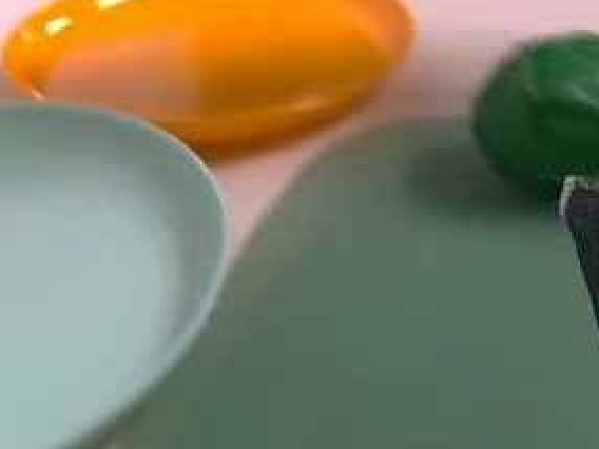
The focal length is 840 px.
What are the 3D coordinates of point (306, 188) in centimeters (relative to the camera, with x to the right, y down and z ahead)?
(0.2, -1.3, 30.5)

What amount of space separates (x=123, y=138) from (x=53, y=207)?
0.04 metres

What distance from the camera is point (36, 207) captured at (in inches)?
11.68

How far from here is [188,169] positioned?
0.932 feet

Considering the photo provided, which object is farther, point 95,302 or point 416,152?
point 416,152

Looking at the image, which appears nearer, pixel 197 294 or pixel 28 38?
pixel 197 294

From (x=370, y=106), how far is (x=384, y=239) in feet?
0.32

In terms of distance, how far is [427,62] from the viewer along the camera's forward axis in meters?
0.40

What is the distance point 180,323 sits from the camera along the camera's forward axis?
0.24 meters

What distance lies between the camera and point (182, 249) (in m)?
0.27

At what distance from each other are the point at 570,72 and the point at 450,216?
0.06m

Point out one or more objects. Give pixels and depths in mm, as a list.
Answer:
- mint plate [70,279]: 263 mm

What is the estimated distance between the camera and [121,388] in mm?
221

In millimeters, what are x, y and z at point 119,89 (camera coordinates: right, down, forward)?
(-85, -63, 381)

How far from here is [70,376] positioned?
0.744 ft

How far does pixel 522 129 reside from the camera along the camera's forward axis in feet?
0.91

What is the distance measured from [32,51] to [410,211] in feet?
0.73
